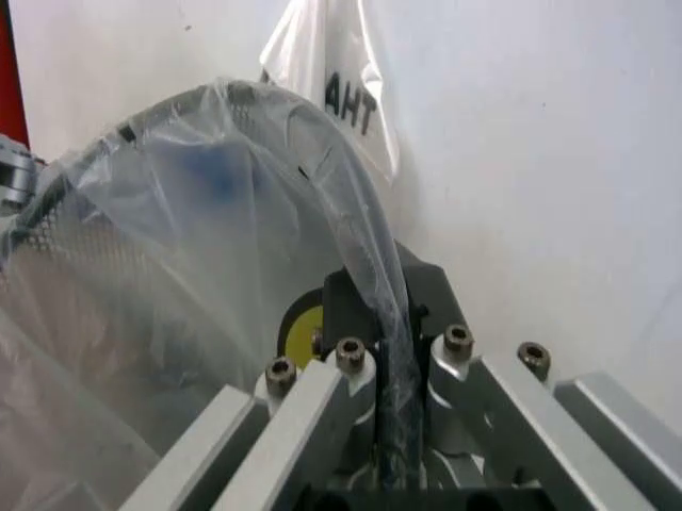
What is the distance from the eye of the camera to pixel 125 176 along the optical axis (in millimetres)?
171

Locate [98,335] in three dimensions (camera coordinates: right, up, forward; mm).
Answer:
(-134, -33, 191)

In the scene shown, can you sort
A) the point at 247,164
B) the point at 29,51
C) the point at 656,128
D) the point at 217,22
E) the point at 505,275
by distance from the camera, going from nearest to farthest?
1. the point at 247,164
2. the point at 656,128
3. the point at 505,275
4. the point at 217,22
5. the point at 29,51

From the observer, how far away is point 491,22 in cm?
32.3

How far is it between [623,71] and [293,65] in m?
0.31

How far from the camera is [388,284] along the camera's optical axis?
0.350 ft

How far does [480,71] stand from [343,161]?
0.28 m

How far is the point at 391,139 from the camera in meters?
0.37

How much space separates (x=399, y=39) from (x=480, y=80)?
9.1cm

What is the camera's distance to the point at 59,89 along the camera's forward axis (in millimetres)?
695

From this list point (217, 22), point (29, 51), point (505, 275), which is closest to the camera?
point (505, 275)

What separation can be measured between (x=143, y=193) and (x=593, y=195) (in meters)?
0.36

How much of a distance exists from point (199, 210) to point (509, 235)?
0.31 metres

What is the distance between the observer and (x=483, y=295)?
15.04 inches

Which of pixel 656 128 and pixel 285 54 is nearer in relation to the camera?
pixel 656 128

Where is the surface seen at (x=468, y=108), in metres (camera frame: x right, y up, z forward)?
(0.134, 0.115, 0.349)

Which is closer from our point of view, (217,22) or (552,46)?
(552,46)

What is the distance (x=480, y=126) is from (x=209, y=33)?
1.250 feet

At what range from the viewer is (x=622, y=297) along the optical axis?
32.0 cm

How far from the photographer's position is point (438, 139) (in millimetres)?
369

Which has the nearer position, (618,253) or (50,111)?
(618,253)

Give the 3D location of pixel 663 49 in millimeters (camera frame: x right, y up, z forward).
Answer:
(261, 125, 272)

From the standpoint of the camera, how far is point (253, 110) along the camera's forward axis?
139 mm
